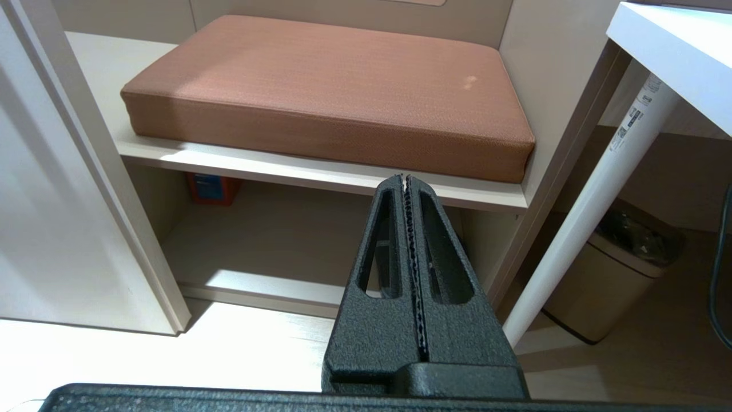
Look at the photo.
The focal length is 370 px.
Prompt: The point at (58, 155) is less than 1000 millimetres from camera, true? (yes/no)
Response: Yes.

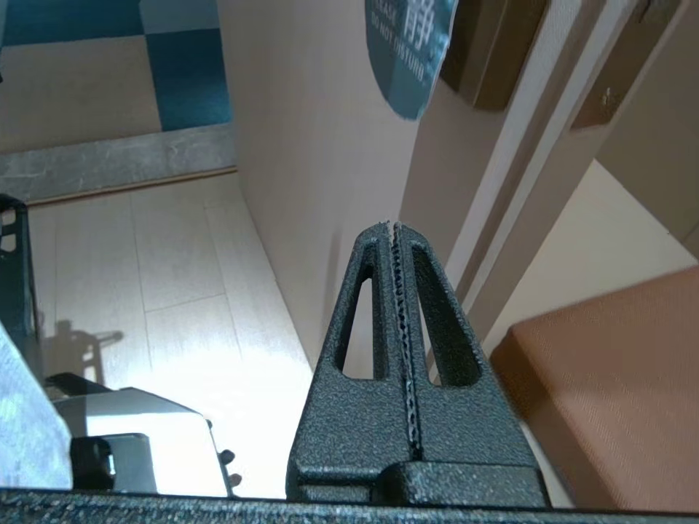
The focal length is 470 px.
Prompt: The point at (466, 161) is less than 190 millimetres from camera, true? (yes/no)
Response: No.

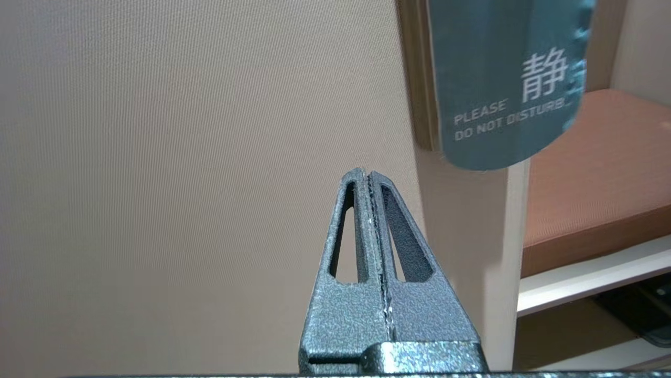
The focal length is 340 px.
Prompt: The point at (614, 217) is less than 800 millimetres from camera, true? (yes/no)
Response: Yes.

